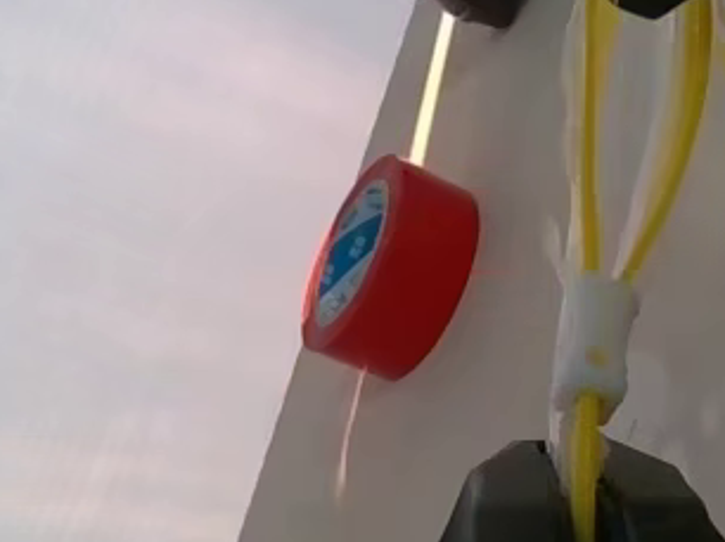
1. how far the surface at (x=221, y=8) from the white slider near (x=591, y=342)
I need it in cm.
81.9
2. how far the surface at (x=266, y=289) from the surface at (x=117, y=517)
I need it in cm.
23.5
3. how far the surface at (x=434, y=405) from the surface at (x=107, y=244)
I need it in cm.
47.4
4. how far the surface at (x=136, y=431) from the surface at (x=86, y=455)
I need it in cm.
4.4
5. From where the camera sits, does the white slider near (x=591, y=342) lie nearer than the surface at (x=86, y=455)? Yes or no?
yes
